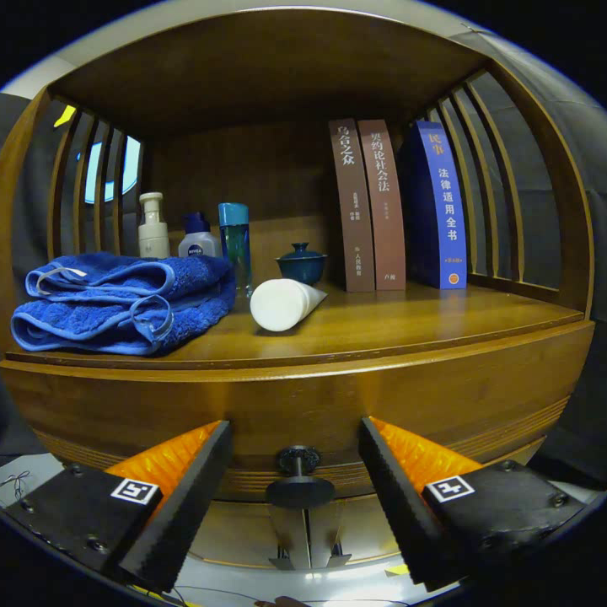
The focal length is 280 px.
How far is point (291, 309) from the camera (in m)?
0.18
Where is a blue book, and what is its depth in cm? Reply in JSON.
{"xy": [441, 206], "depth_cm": 28.0}
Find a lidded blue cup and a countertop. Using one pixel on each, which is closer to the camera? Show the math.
Lidded blue cup: pixel (303, 263), depth ~ 35.3 cm
Countertop: pixel (389, 324), depth ~ 18.6 cm
Depths: 18.6 < 35.3
Closer: countertop
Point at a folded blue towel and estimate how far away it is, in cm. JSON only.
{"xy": [120, 303], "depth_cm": 15.6}
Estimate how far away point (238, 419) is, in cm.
13.4
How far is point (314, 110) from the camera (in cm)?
35.7
